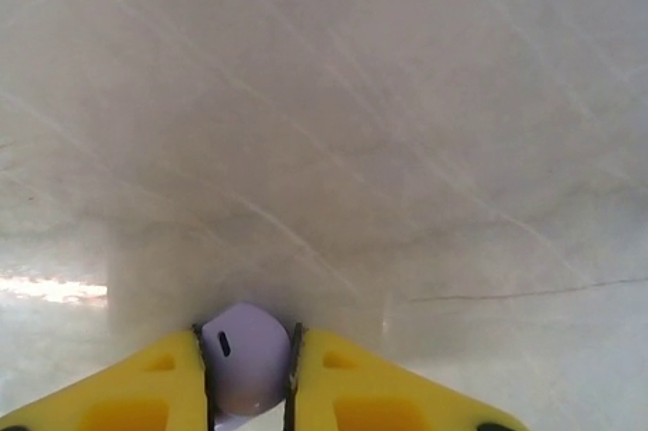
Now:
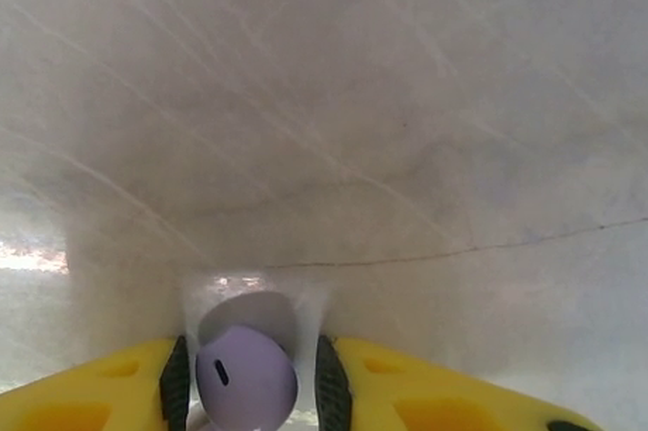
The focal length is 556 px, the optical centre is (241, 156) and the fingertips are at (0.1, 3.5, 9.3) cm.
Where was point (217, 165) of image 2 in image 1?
[376, 206]
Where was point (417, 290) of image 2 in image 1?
[546, 322]
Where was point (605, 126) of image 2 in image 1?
out of view
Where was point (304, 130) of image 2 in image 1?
[459, 175]
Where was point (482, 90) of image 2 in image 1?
[620, 142]
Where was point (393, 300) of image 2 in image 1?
[523, 331]
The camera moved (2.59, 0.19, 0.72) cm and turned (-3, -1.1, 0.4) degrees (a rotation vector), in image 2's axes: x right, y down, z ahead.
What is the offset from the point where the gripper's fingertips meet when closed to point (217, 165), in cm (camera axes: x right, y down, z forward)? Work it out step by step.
Same point in image 1: (376, 206)
Lens distortion: small
With the camera's turn undone = (376, 206) rotated by (3, 1.1, -0.4) degrees = (387, 176)
Disparity in x = 387 - 217 = 170 px
Pixels from centre = 387 - 241 = 146 px
Depth = (focal length * move right - pixels from centre * move ahead) / disparity = (556 * 2.59 - 146 * 0.72) / 170 = (1440.04 - 105.12) / 170 = 1334.92 / 170 = 7.9 cm
Right of the camera = (x - centre x) * depth / focal length = (217 - 241) * 7.9 / 556 = -0.3 cm
Down from the camera = (y - centre y) * depth / focal length = (165 - 156) * 7.9 / 556 = 0.1 cm
Offset = (right, down, depth) - fingertips = (-0.3, 0.1, 7.9) - (0.1, 3.5, 9.3) = (-0.4, -3.4, -1.4) cm
Between the fingers? no
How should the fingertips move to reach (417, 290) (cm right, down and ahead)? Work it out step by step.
Same point in image 1: (546, 322)
Lens distortion: small
With the camera's turn undone = (546, 322) rotated by (3, 1.1, -0.4) degrees = (557, 290)
Disparity in x = 557 - 417 = 140 px
Pixels from centre = 557 - 241 = 316 px
Depth = (focal length * move right - pixels from centre * move ahead) / disparity = (556 * 2.59 - 316 * 0.72) / 140 = (1440.04 - 227.52) / 140 = 1212.52 / 140 = 8.7 cm
Right of the camera = (x - centre x) * depth / focal length = (417 - 241) * 8.7 / 556 = 2.8 cm
Down from the camera = (y - centre y) * depth / focal length = (290 - 156) * 8.7 / 556 = 2.1 cm
Offset = (right, down, depth) - fingertips = (2.8, 2.1, 8.7) - (0.1, 3.5, 9.3) = (2.7, -1.4, -0.6) cm
Between the fingers? maybe
